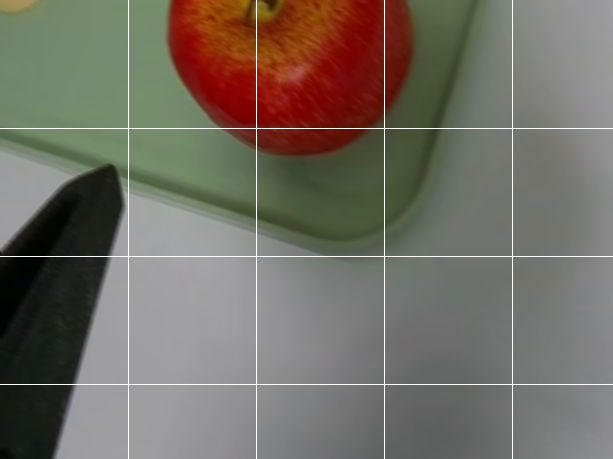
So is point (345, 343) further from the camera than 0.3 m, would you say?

nope

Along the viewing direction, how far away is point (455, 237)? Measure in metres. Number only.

0.241

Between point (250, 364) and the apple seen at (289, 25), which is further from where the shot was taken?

point (250, 364)

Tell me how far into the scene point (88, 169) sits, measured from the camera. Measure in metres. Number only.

0.293

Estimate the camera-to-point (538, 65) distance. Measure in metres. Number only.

0.237

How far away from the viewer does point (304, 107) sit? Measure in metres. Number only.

0.196

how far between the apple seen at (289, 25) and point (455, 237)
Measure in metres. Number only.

0.098

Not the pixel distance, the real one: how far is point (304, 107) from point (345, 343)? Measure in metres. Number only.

0.097

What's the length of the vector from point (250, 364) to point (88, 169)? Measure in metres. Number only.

0.111

